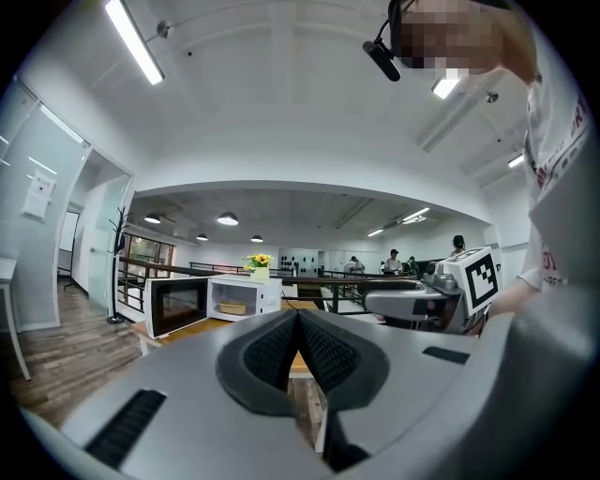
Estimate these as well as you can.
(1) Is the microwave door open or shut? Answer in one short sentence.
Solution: The microwave door is open.
(2) Verify: the spot at pixel (189, 299) has smaller depth from the camera than the spot at pixel (323, 157). (Y/N)
Solution: Y
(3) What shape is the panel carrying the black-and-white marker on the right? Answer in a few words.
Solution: Roughly square
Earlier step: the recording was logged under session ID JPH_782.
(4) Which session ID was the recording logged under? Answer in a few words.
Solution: JPH_782
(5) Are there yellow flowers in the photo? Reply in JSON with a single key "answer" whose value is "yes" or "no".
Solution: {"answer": "yes"}
(6) If I'm looking through this camera, how far away is the spot at pixel (345, 144) (feet)? Answer in a sentence.
Solution: The camera depth at the spot at pixel (345, 144) is 5.9 ft.
(7) Check whether the distance from the camera to the spot at pixel (254, 341) is below 0.09 ft. (Y/N)
Solution: N
(8) Camera-to-container at (233, 307) range (feet)? Answer in a sentence.
Solution: In camera coordinates, the container at (233, 307) has a depth of 2.3 ft.
